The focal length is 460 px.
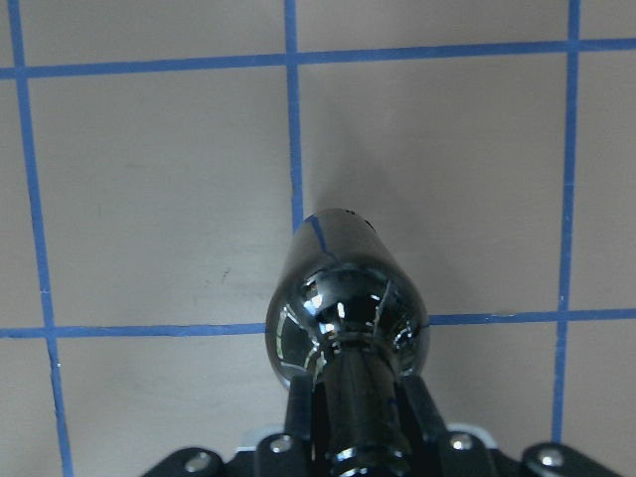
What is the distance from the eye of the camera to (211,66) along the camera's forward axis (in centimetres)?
40.0

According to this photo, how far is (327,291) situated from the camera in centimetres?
17.8

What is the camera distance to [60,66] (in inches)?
15.82

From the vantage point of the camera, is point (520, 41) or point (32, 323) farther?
point (32, 323)

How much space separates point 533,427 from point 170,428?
13.87 inches

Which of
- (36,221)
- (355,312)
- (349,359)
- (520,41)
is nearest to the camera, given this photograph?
(349,359)

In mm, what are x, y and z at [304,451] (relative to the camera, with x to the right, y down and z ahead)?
(-4, 53, 114)

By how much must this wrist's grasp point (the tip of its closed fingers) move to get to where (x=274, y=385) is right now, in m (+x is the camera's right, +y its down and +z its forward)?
(-0.058, 0.083, 0.281)

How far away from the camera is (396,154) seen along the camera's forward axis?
408mm

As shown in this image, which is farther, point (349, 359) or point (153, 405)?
point (153, 405)

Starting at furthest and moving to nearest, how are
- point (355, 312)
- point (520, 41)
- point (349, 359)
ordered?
point (520, 41) > point (355, 312) > point (349, 359)

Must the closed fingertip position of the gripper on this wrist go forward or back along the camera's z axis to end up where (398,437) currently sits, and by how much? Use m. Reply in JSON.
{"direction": "back", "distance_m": 0.042}

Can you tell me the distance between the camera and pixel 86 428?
45.1 cm

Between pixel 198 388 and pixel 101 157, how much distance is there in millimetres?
233

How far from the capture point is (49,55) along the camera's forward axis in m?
0.401

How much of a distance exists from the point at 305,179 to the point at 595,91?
263 millimetres

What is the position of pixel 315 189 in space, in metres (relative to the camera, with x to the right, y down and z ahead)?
(-0.006, -0.044, 0.413)

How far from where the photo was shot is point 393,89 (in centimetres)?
40.0

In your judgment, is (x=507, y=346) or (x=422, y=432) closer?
(x=422, y=432)

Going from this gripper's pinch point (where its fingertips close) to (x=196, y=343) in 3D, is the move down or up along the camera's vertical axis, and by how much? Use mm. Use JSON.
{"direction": "down", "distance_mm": 42}

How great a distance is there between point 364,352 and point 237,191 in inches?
11.33

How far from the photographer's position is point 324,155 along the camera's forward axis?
409 mm

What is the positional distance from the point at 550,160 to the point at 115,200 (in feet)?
1.283

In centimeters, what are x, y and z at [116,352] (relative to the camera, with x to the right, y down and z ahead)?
(-19.7, 11.0, 43.9)

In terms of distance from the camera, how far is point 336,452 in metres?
0.111

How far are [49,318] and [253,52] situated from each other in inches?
12.32

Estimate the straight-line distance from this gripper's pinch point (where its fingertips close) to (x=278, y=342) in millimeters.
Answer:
41
